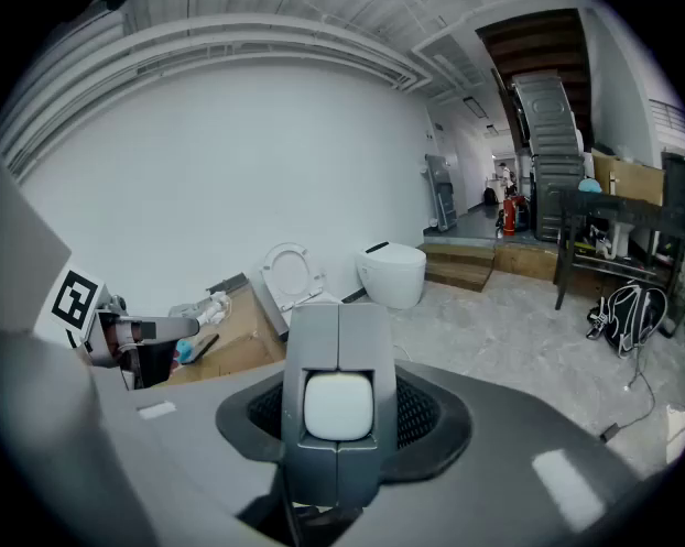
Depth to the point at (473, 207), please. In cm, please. 353.1
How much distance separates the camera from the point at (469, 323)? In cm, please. 101.4
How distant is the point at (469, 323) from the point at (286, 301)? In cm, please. 132.1
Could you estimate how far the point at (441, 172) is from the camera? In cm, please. 216.9
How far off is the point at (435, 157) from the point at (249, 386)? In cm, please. 305.7
